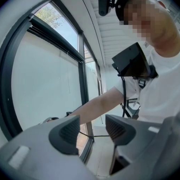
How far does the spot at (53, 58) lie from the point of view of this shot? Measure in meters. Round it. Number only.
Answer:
0.37
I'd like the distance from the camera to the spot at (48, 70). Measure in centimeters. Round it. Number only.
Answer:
34
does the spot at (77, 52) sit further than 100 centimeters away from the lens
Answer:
no
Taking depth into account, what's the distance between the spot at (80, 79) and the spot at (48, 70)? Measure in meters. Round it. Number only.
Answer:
0.45
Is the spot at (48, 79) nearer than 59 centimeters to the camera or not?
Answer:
yes
